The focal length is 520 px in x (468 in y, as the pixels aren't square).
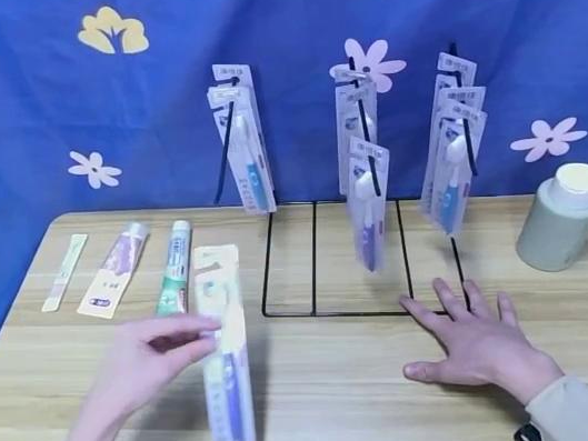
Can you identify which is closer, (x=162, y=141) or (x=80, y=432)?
(x=80, y=432)

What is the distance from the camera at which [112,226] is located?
0.804 metres

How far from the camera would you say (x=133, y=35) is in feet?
1.759

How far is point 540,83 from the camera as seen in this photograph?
0.617m

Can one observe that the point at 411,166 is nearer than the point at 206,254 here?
No

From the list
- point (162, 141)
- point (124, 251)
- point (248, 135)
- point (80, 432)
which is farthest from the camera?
point (124, 251)

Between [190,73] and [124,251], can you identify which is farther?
[124,251]

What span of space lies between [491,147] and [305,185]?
26.0 centimetres

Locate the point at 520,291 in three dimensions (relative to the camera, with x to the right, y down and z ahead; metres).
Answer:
(0.281, 0.098, 0.670)

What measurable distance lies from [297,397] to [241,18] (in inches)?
18.15

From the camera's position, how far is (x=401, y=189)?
0.770 meters

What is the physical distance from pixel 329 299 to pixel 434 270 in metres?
0.145

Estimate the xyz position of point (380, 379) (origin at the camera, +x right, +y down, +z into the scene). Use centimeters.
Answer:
(9.7, 19.8, 60.2)

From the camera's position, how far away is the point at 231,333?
508 millimetres

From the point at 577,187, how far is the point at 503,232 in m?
0.160

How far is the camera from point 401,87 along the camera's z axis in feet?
2.014

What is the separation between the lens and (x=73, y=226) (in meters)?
0.799

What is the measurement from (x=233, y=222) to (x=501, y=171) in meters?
0.392

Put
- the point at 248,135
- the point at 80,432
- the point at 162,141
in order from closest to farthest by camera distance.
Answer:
the point at 80,432 → the point at 248,135 → the point at 162,141

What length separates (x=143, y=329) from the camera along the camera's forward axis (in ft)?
1.549

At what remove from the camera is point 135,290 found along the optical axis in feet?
2.330

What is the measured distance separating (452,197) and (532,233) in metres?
0.154

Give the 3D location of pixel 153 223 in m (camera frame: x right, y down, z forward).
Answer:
(-0.216, 0.005, 0.797)
